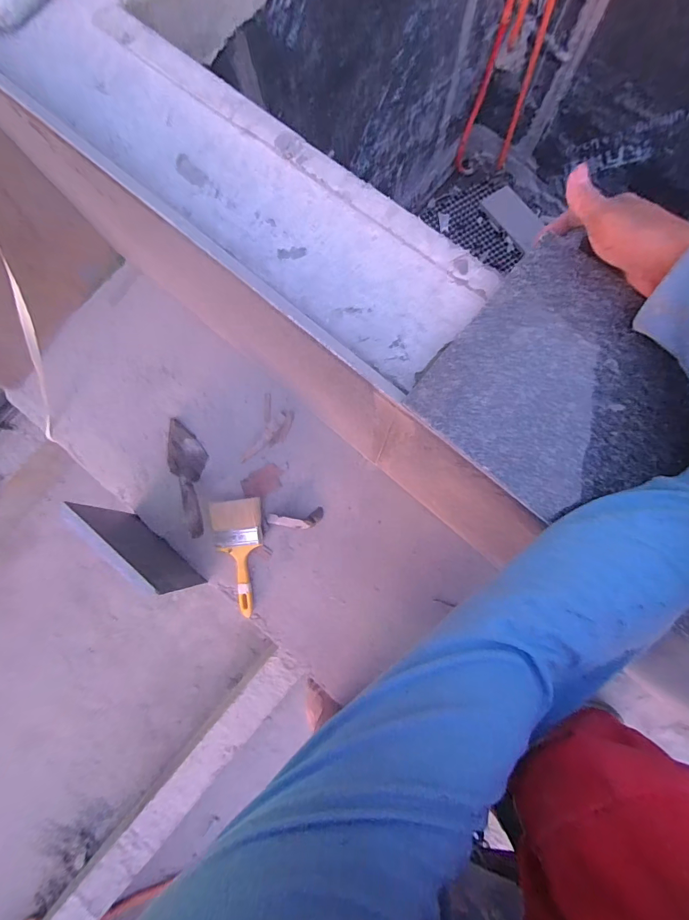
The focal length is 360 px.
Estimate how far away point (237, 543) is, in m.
0.706
